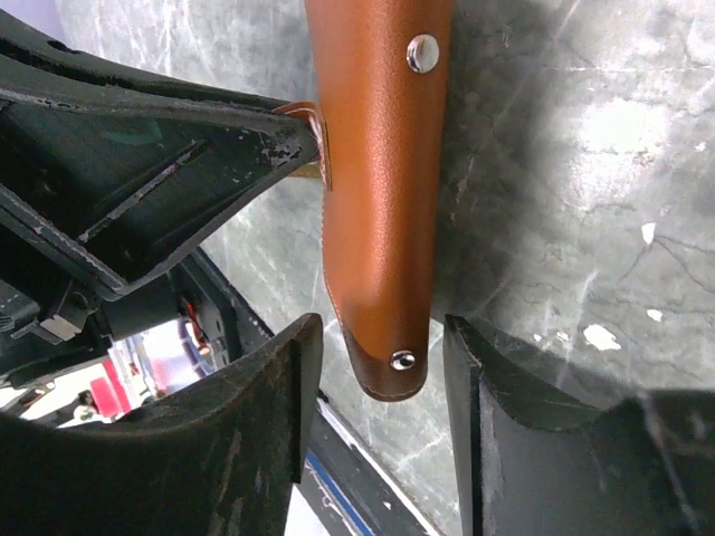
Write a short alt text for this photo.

A black mechanical jaw holds a brown studded strip over a grey surface.

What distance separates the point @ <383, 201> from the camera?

4.4 inches

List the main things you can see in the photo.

A brown leather-like piece with metal studs, black gripper fingers, another black mechanical jaw, and a grey mottled surface are in view.

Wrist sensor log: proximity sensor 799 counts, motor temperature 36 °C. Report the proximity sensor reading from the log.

The proximity sensor reads 799 counts.

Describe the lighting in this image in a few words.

Bright, with soft shadows and some glare

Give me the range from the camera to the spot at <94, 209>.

6.3 inches

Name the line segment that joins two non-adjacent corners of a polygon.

A diagonal

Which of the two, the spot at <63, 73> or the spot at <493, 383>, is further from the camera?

the spot at <63, 73>

